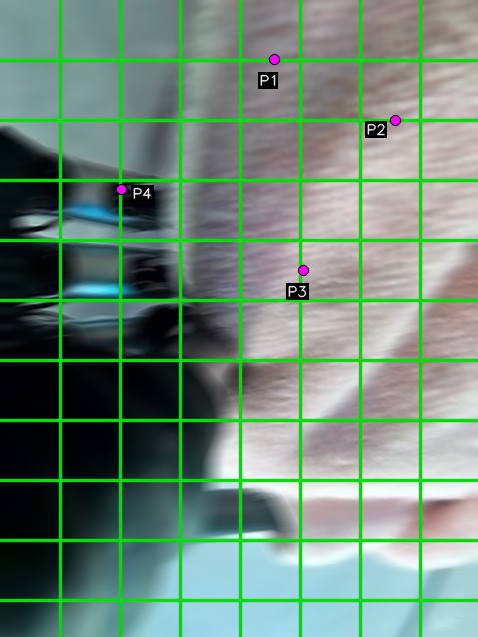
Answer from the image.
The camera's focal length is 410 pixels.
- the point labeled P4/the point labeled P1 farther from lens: The point labeled P4
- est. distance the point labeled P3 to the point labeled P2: 4.4 cm
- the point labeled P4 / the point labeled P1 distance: 6.5 cm
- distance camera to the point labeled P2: 9.5 cm
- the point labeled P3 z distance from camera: 8.5 cm
